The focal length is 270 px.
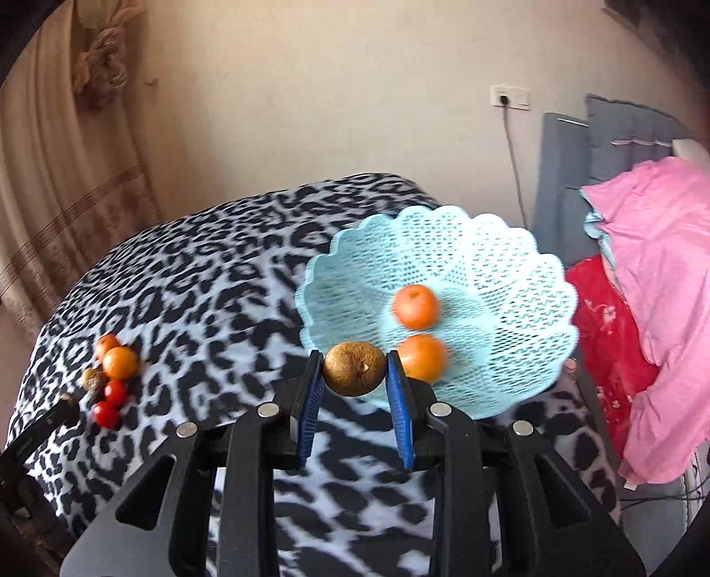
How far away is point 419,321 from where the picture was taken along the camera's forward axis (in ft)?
0.690

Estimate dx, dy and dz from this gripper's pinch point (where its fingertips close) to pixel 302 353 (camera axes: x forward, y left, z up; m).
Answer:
(0.099, 0.043, -0.017)

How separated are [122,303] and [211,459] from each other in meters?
0.393

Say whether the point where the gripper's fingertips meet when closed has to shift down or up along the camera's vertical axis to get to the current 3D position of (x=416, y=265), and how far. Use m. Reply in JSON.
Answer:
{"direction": "up", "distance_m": 0.063}

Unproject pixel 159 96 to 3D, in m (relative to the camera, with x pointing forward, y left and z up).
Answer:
(0.684, 0.787, 0.799)

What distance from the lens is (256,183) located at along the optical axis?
978 millimetres

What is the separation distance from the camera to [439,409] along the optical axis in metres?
0.080

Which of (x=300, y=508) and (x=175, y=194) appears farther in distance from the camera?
(x=175, y=194)

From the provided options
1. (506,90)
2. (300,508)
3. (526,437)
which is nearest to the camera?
(526,437)

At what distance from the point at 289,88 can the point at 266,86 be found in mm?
88

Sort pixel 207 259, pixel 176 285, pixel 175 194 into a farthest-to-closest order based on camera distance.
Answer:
pixel 175 194 > pixel 207 259 > pixel 176 285

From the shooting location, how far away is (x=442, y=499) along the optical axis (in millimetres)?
48

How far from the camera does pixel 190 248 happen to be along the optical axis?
40.2 cm

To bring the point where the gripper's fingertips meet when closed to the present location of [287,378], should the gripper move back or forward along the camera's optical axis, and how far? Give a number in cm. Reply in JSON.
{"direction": "forward", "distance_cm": 8.1}

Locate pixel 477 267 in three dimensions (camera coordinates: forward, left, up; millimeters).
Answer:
(255, -128, 24)

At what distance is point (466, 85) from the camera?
2.381 feet

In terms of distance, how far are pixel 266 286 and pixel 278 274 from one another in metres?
0.024

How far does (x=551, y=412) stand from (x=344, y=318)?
0.187 m

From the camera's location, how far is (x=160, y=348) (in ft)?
0.809

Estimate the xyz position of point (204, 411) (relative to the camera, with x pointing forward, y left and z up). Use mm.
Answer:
(191, 125, -102)

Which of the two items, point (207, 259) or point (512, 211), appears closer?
point (207, 259)

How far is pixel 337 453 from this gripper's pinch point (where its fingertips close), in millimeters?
80

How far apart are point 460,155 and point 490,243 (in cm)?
85.7

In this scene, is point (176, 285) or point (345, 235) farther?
point (176, 285)

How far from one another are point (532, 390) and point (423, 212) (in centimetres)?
20.3

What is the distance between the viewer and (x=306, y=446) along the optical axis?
7.4cm

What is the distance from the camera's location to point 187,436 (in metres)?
0.061
